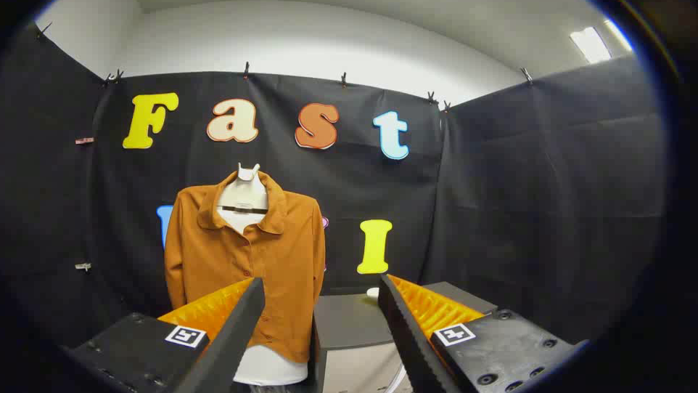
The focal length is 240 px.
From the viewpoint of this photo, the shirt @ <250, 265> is 54.0 centimeters away.
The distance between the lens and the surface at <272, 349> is 51.3 centimeters.
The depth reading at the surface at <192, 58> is 86.1 centimeters.
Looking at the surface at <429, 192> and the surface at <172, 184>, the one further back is the surface at <429, 192>.
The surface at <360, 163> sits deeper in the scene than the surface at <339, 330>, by 57.2 centimeters.
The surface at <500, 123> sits 91.3 centimeters from the camera.
